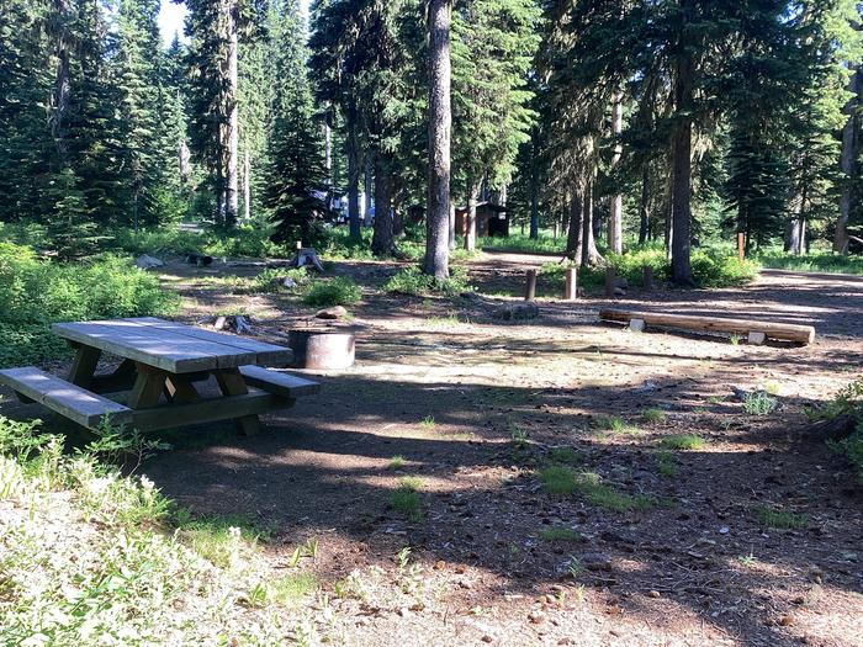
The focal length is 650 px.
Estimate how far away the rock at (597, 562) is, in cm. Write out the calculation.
Edges: (583, 561), (611, 563)
Physical span ~ 16.0 cm
Apparent span = sqrt((611 - 583)**2 + (563 - 561)**2) = 28 px
Depth = focal length * physical span / apparent span = 650 * 16.0 / 28 = 371.4 cm
